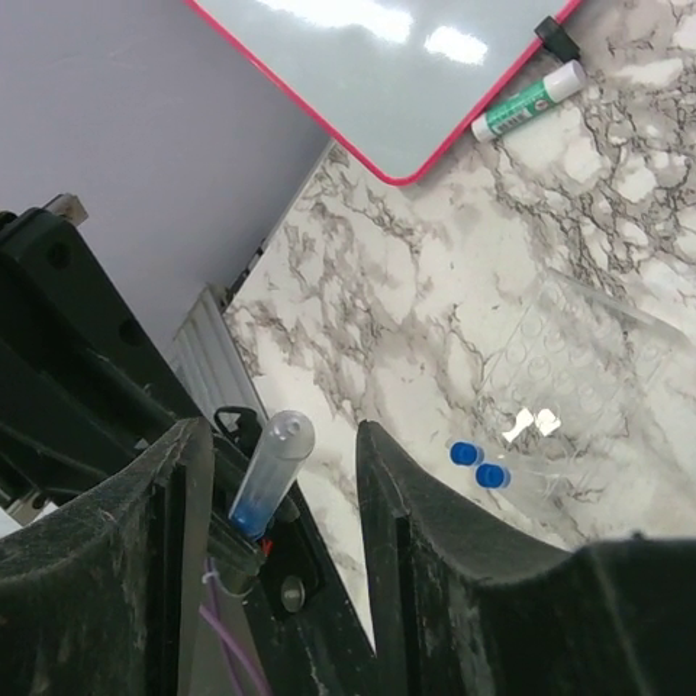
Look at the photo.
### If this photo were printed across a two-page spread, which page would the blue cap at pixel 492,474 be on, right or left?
right

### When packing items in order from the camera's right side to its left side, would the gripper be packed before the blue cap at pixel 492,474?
no

